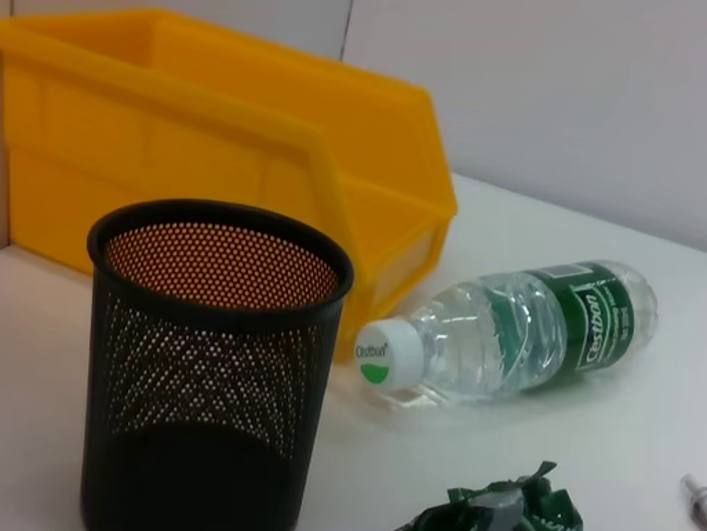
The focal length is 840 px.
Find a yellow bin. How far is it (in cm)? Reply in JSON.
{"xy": [142, 104], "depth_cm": 38.4}
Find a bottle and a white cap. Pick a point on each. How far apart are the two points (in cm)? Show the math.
Bottle: at (505, 334), depth ≈ 39.3 cm
White cap: at (390, 362), depth ≈ 36.4 cm
Offset across the image ≈ 5.6 cm
Depth offset = 39.3 − 36.4 = 2.9 cm
Distance = √(offset across the image² + depth offset²) = √(5.6² + 2.9²) = 6.3 cm
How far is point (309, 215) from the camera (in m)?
0.372
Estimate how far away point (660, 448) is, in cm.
41.4
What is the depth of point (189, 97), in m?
0.371
